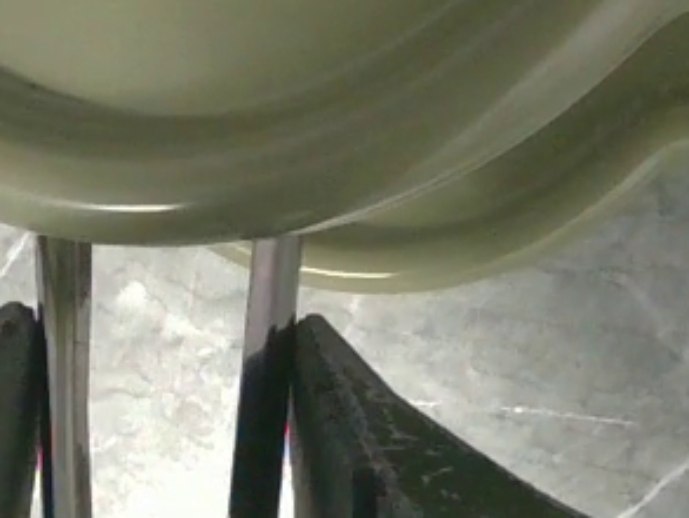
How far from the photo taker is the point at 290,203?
119mm

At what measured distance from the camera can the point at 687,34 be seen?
221 millimetres

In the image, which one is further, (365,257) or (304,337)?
(365,257)

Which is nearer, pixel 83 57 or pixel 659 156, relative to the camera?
pixel 83 57

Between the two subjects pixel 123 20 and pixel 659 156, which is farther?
pixel 659 156

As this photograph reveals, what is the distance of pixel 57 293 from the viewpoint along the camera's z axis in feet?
0.485

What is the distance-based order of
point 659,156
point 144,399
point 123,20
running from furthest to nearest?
1. point 144,399
2. point 659,156
3. point 123,20

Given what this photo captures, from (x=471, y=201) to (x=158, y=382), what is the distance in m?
0.094

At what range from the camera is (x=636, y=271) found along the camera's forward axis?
235 millimetres

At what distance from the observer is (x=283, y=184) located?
11.8cm

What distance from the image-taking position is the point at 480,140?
0.393 feet

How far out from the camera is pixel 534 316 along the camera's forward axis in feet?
0.791

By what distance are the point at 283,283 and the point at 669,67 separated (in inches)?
4.73

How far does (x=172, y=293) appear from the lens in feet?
0.858

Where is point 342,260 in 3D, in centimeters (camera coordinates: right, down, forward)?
(-0.1, 0.0, 23.7)

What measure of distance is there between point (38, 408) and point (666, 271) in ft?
0.478

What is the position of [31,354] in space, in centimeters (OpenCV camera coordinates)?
(-4.5, 1.4, 14.1)

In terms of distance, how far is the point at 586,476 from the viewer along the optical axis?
0.241m

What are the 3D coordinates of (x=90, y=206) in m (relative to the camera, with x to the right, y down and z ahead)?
(-0.030, -0.006, 0.115)

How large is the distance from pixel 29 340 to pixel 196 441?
12.9cm

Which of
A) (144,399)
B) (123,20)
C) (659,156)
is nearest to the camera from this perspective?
(123,20)

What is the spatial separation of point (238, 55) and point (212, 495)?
16.8 cm

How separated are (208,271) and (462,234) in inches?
2.60
